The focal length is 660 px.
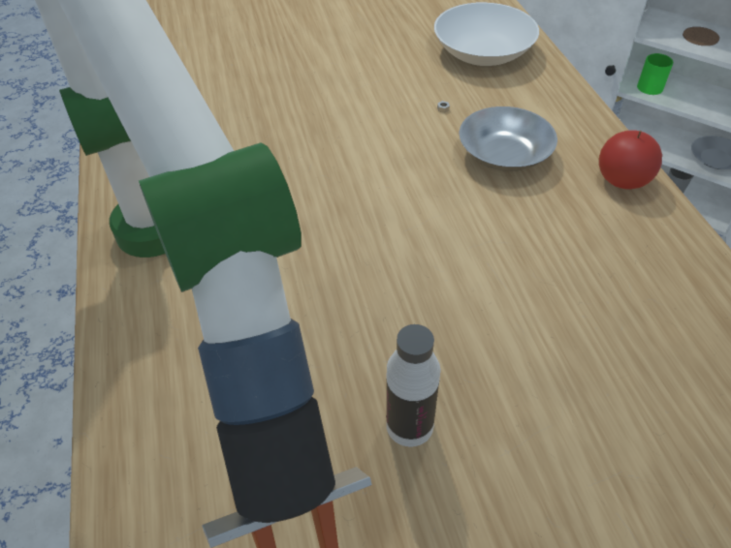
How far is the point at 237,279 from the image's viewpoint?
14.66 inches

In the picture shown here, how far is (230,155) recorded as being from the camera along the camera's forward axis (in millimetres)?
383

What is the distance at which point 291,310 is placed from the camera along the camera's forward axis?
28.86 inches

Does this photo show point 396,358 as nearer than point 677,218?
Yes

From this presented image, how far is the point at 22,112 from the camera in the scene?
2349 mm

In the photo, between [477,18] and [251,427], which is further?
[477,18]

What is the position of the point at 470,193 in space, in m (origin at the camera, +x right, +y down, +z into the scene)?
(0.135, -0.104, 0.851)

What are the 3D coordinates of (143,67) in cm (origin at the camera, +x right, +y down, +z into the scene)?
(-13.4, -12.6, 40.3)

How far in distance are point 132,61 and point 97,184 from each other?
20.38 inches

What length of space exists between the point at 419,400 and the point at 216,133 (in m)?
0.285

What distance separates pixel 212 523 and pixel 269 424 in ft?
0.261

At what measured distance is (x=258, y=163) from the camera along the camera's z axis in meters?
0.373

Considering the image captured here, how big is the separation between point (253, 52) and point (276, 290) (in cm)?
79.5

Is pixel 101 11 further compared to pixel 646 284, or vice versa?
pixel 646 284

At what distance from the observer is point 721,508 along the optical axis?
58.0cm

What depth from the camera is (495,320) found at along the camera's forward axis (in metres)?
0.718

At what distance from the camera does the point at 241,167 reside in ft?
1.218
